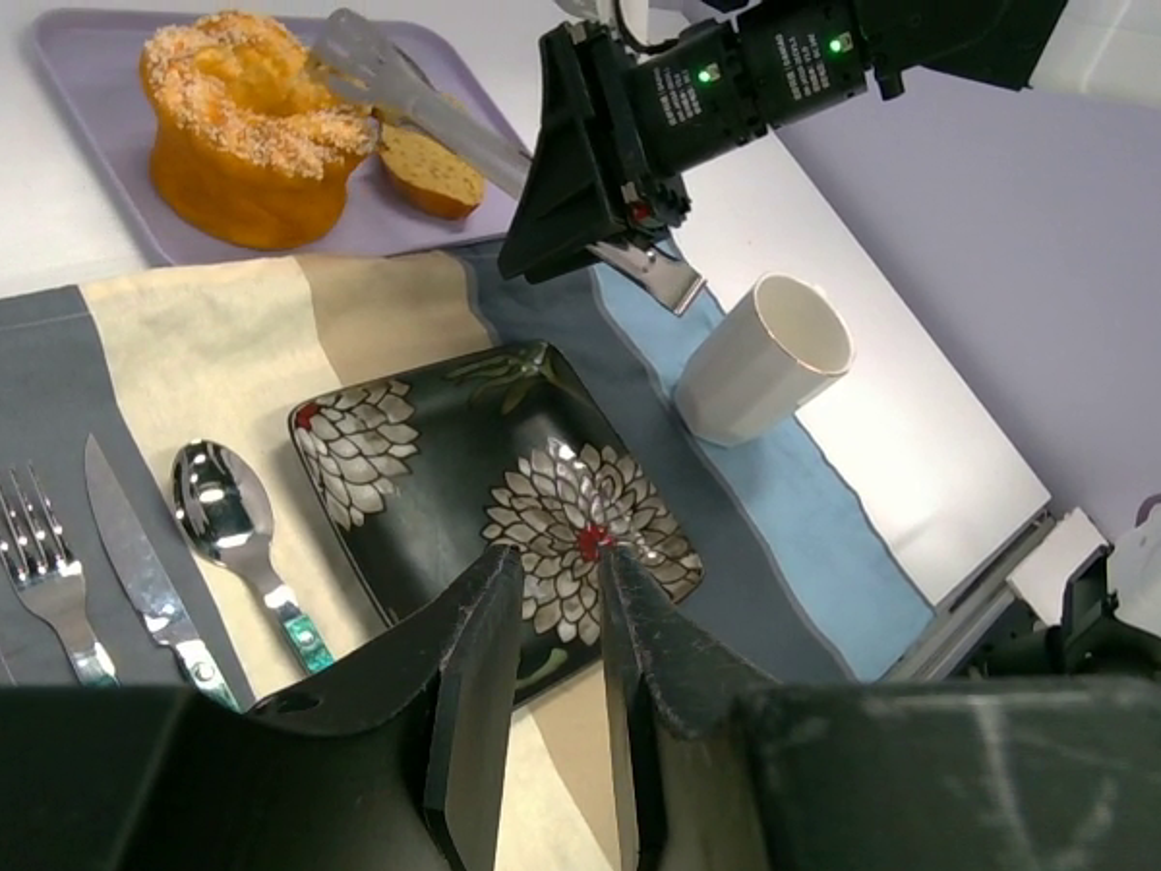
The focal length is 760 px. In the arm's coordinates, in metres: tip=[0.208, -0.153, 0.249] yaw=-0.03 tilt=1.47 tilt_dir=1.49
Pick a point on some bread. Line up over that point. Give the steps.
Bread: at (432, 171)
Spot straight below the gripper: (328, 779)
Error right in the image ~ -0.004 m
Error up in the image ~ 0.392 m
Image right, in the arm's axes = (cos(yaw), sin(yaw)) = (cos(-0.03), sin(-0.03)) = (1.000, -0.030)
Image up, in the arm's axes = (-sin(yaw), cos(yaw)) = (0.030, 1.000)
Move = error right * image right + error up * image up = -0.004 * (1.000, -0.030) + 0.392 * (0.030, 1.000) = (0.008, 0.392) m
Target = tip + move = (0.208, -0.153) + (0.008, 0.392) = (0.216, 0.239) m
Length of the move = sqrt(0.008**2 + 0.392**2) = 0.392 m
Lined up before the move (within 0.02 m)? 0.392 >= 0.02, so no
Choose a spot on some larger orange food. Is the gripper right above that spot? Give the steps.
Larger orange food: at (252, 124)
Spot straight below the gripper: (328, 779)
Error right in the image ~ -0.108 m
Error up in the image ~ 0.305 m
Image right, in the arm's axes = (cos(yaw), sin(yaw)) = (cos(-0.03), sin(-0.03)) = (1.000, -0.030)
Image up, in the arm's axes = (-sin(yaw), cos(yaw)) = (0.030, 1.000)
Move = error right * image right + error up * image up = -0.108 * (1.000, -0.030) + 0.305 * (0.030, 1.000) = (-0.099, 0.308) m
Target = tip + move = (0.208, -0.153) + (-0.099, 0.308) = (0.109, 0.155) m
Length of the move = sqrt((-0.099)**2 + 0.308**2) = 0.324 m
Lined up (within 0.02 m)? 0.324 >= 0.02, so no
